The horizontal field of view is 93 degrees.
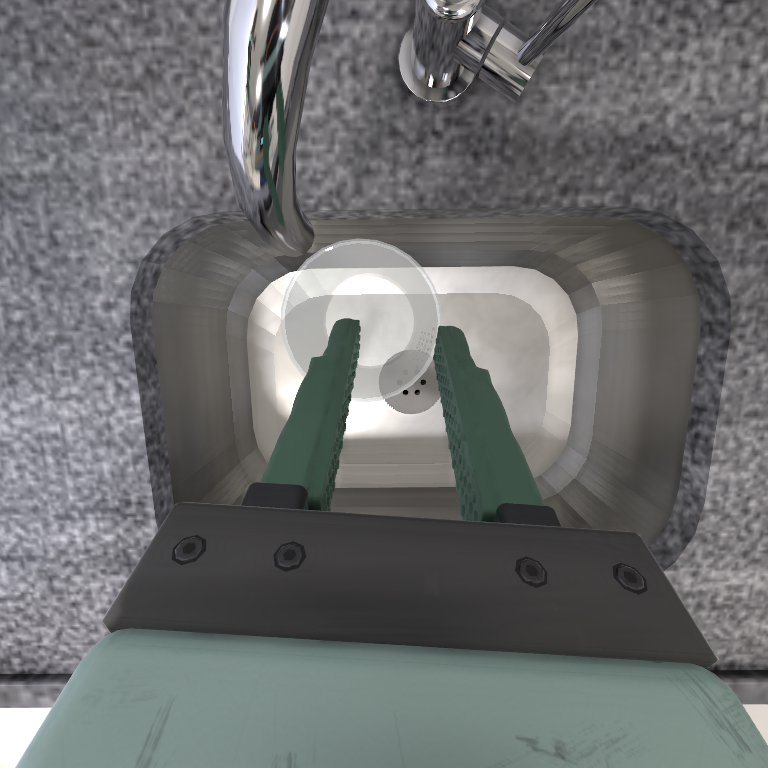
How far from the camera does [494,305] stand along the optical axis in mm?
387

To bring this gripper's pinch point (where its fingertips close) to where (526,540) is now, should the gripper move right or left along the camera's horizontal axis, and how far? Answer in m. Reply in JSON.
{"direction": "right", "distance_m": 0.017}

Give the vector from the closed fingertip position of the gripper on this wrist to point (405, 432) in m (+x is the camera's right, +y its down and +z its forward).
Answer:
(0.018, 0.075, 0.245)

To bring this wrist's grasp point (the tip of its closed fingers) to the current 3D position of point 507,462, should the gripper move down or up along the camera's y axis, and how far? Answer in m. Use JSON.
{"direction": "down", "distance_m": 0.040}

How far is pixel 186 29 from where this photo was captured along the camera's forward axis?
20.1cm

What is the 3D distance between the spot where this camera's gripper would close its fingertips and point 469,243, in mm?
200

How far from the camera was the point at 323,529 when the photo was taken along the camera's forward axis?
60 millimetres

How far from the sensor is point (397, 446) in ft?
1.361

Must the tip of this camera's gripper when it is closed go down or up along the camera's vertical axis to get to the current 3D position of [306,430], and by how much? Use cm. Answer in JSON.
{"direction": "down", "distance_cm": 3.3}

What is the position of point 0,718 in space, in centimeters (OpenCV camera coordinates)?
(-143.8, 125.4, 137.1)

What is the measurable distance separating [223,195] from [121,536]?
0.779 feet

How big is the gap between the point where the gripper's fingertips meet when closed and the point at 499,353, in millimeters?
258

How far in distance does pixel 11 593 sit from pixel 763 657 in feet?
1.801

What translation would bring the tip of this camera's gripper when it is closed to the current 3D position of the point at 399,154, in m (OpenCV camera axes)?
(0.003, -0.112, 0.044)

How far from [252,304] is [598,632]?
38.8cm

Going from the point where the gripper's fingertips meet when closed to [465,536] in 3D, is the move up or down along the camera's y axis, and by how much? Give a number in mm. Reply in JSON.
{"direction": "down", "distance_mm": 46}

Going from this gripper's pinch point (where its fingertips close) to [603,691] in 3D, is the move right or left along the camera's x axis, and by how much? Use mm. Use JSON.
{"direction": "right", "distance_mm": 20}

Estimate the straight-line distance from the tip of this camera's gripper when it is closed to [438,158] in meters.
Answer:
0.121

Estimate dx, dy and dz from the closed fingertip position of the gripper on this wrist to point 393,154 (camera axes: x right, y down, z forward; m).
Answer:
(-0.001, -0.112, 0.044)

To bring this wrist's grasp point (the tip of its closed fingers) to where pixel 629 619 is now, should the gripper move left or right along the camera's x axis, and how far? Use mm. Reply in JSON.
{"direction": "right", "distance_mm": 28}
